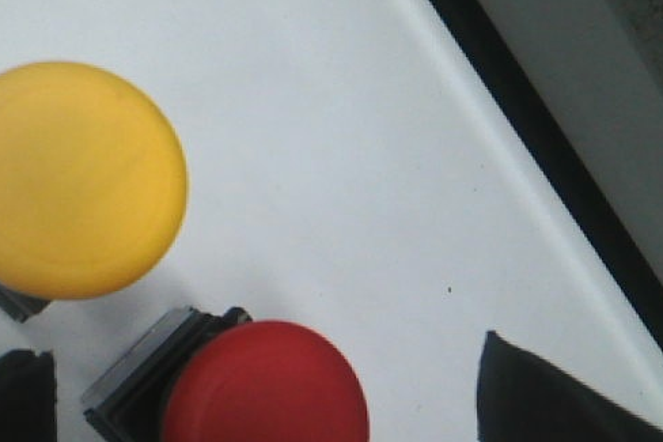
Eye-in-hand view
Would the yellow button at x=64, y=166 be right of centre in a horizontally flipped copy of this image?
Yes

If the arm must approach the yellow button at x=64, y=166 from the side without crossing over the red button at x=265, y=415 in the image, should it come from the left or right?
Left

